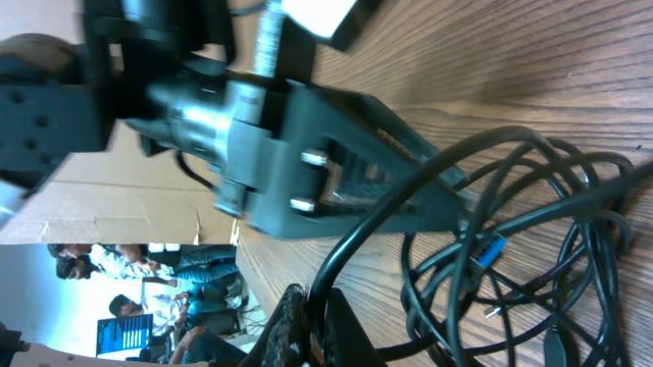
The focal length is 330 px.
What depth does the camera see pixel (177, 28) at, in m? About 0.166 m
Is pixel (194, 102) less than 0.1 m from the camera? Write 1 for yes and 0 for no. 0
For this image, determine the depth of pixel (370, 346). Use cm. About 6.2 cm
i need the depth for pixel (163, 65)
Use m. About 0.186 m
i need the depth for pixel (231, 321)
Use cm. About 360.2 cm
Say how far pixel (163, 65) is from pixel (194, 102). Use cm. About 3.6 cm
